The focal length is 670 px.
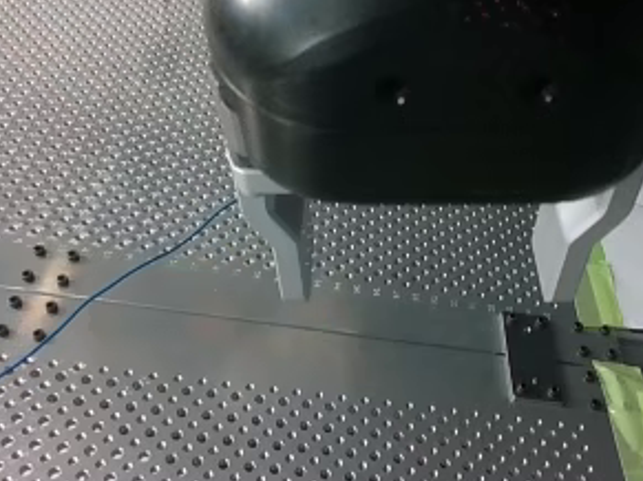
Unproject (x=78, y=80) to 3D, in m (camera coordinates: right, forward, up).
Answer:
(-0.284, 0.823, 0.187)

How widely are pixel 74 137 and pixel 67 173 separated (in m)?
0.057

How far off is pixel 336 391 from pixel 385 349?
67 millimetres

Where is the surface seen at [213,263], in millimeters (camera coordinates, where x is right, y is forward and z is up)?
(-105, 664, -23)

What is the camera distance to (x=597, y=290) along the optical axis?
28.03 inches

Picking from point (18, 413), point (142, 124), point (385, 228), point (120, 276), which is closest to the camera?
point (18, 413)

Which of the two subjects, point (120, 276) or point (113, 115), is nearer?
point (120, 276)

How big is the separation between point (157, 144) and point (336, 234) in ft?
0.750

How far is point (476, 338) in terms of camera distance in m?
0.644

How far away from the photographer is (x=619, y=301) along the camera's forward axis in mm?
706

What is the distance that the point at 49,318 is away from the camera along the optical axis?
59.7 centimetres

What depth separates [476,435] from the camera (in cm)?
57.1

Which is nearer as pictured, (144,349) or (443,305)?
(144,349)

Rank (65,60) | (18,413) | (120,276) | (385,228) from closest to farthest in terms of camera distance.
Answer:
(18,413)
(120,276)
(385,228)
(65,60)

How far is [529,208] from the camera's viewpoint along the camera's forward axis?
786mm

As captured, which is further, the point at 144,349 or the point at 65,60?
the point at 65,60

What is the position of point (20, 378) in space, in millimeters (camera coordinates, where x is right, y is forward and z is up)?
(-239, 555, -111)

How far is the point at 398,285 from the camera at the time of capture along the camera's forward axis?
676 mm

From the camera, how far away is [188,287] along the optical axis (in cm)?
63.9

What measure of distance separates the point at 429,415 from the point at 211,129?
0.423m

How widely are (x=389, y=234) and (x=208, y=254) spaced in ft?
0.635

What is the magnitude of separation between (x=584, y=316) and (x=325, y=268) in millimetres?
275

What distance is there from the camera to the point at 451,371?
61.4 centimetres
